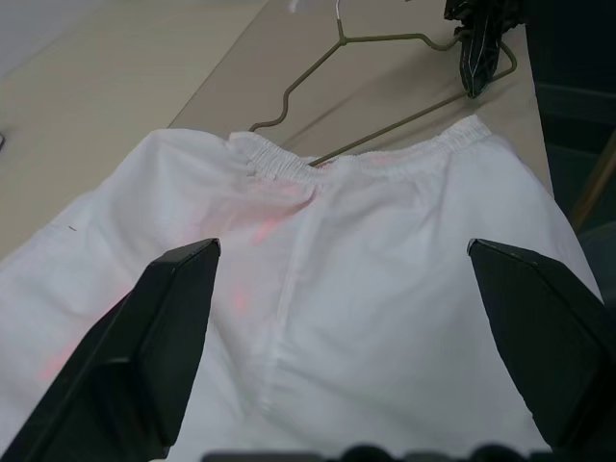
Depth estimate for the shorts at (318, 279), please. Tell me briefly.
Maybe 25.1 centimetres.
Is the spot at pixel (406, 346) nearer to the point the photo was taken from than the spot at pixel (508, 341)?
no
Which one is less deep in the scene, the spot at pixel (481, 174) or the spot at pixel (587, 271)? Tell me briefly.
Should be the spot at pixel (587, 271).
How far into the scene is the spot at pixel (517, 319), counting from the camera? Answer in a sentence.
I'd estimate 8.2 centimetres.
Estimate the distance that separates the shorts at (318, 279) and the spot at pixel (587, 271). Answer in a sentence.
It's about 16.2 centimetres.
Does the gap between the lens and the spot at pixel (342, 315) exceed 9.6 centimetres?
yes
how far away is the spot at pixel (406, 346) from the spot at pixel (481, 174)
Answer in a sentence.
I get 13.7 centimetres.
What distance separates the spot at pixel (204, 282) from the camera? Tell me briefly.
Somewhere near 9.2 centimetres.
